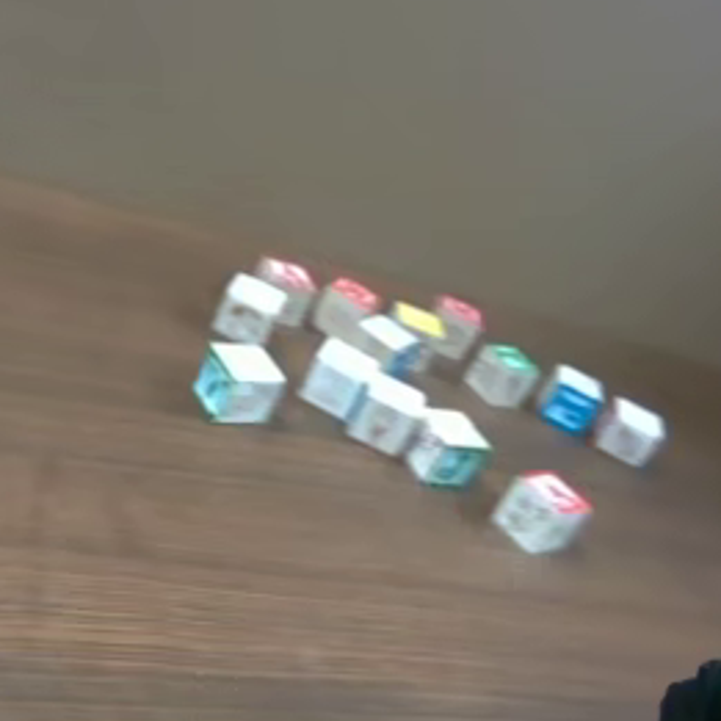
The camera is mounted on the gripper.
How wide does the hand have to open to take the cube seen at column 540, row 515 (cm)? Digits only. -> 4.1
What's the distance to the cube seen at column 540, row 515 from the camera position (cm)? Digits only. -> 45.7
